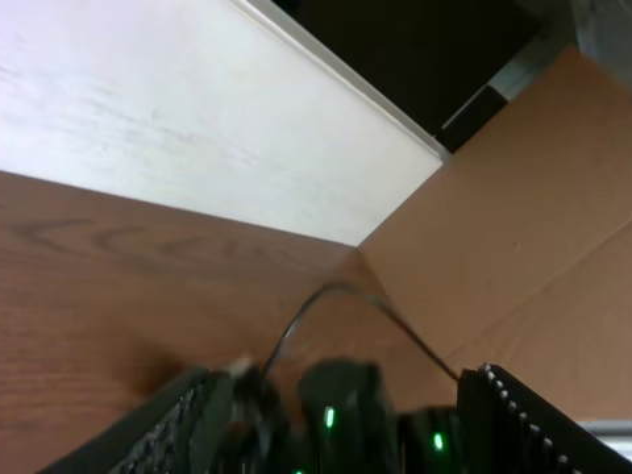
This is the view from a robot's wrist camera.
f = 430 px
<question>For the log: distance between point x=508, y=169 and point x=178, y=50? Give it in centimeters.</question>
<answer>82.2 cm.</answer>
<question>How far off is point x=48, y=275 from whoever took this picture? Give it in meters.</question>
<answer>0.528 m.</answer>
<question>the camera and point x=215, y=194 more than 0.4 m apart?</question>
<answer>Yes.</answer>
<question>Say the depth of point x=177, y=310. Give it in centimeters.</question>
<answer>63.2 cm.</answer>
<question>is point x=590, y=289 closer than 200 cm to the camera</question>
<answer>Yes.</answer>
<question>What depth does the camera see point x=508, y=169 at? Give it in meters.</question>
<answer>1.046 m.</answer>
